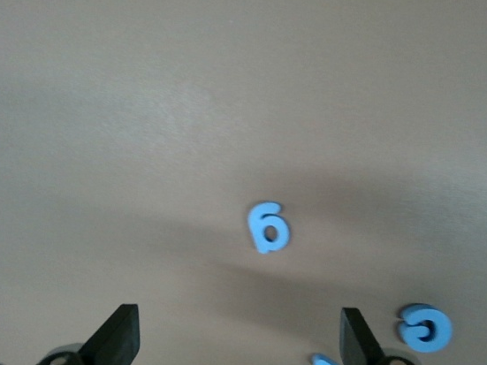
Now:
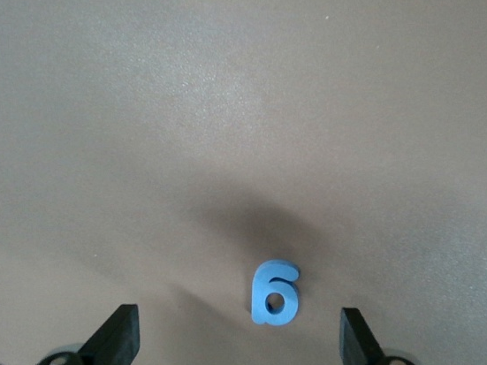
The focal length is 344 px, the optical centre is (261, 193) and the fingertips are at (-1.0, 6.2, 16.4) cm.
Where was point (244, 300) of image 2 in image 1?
[245, 237]
